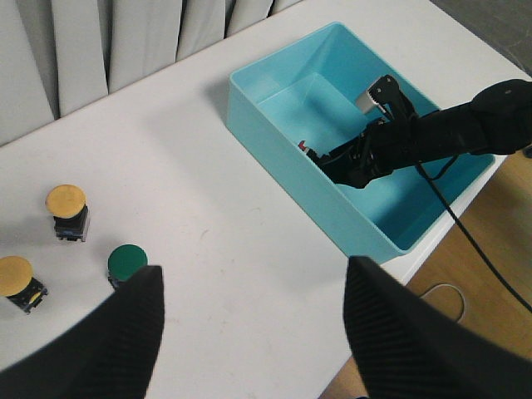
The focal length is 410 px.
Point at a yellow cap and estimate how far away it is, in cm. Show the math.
Pixel: (65, 199)
Endpoints: (53, 188), (78, 213)
Size in the image = sqrt((78 - 53)^2 + (213 - 188)^2) = 35 px
True size ≈ 3.8 cm
Depth = focal length * true size / size in the image = 410 * 3.8 / 35 = 44.5 cm
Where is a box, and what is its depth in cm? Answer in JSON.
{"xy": [294, 96], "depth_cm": 67.8}
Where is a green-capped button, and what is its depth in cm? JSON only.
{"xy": [128, 258], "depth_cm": 42.7}
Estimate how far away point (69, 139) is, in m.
0.554
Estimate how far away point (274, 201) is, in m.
0.586
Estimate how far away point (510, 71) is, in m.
0.866
